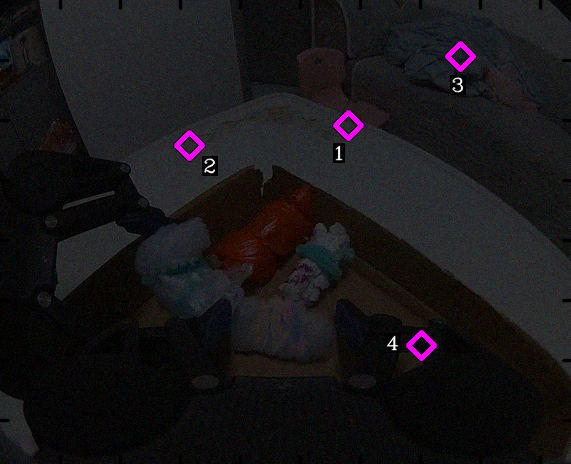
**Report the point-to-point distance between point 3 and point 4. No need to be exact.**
~114 cm

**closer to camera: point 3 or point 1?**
point 1

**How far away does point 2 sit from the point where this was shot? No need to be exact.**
~35 cm

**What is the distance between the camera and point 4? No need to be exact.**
~8 cm

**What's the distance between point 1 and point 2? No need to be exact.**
~23 cm

